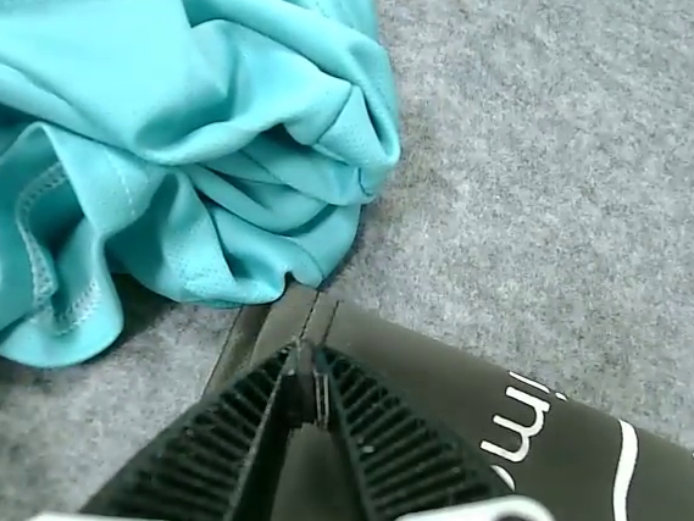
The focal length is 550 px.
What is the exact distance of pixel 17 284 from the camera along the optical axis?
142 mm

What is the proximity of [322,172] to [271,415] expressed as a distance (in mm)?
70

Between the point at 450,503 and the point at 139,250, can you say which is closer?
the point at 450,503

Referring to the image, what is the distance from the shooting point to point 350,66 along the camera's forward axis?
14.6 centimetres

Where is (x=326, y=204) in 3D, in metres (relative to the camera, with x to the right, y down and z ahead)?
(-0.006, -0.017, 0.164)

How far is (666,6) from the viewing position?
23.3 cm

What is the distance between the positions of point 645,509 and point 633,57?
169 mm

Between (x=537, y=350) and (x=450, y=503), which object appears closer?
(x=450, y=503)

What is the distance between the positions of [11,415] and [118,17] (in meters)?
0.112

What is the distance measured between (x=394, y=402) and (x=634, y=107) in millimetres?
171

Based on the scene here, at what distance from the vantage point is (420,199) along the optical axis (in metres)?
0.190

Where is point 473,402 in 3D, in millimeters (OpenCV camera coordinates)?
(33, 36, 144)

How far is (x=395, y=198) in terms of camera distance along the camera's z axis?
0.621 feet

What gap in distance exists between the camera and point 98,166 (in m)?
0.134

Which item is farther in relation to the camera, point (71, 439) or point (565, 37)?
point (565, 37)

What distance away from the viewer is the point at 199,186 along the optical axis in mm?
149

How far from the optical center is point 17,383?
15.8cm
